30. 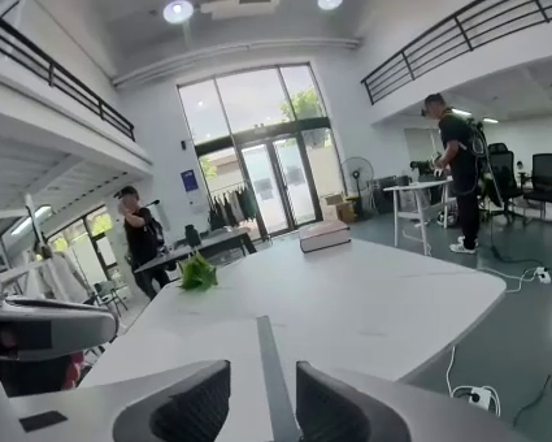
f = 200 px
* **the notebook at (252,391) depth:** 0.16 m
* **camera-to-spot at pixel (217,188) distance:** 4.51 m
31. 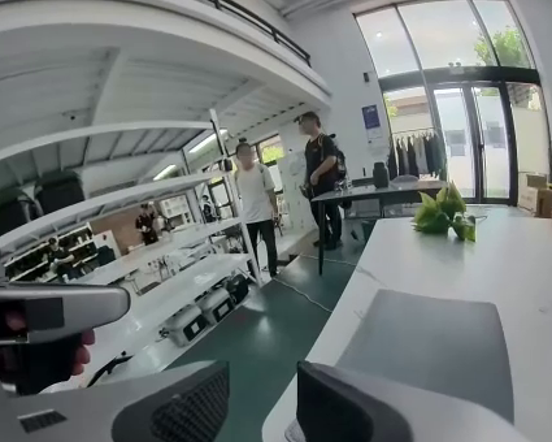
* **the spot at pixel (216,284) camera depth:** 1.87 m
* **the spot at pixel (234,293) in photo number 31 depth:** 1.88 m
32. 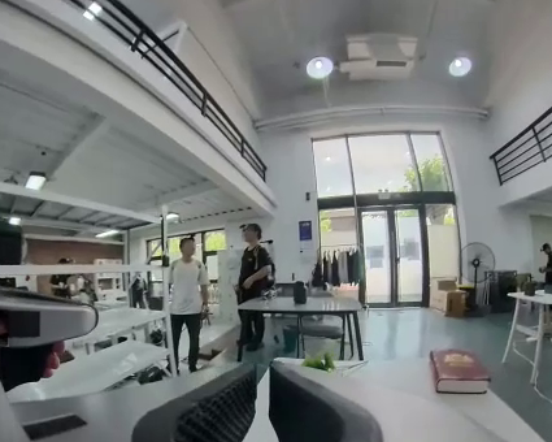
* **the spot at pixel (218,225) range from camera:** 5.01 m
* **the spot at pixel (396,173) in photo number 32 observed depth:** 4.52 m
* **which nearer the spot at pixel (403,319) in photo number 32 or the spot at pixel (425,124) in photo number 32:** the spot at pixel (403,319) in photo number 32
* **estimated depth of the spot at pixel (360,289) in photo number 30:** 0.32 m
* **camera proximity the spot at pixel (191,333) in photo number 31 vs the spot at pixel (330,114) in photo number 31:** the spot at pixel (191,333) in photo number 31
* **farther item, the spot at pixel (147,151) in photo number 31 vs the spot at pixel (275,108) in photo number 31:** the spot at pixel (275,108) in photo number 31
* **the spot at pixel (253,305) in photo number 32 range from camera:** 1.81 m
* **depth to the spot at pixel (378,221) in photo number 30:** 3.98 m
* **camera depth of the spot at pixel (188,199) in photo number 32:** 3.82 m
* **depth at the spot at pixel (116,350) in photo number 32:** 1.24 m
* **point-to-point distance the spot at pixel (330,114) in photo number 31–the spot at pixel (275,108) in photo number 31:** 1.16 m
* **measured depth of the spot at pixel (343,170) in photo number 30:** 5.15 m
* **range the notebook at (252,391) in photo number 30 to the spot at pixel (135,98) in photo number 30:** 5.77 m
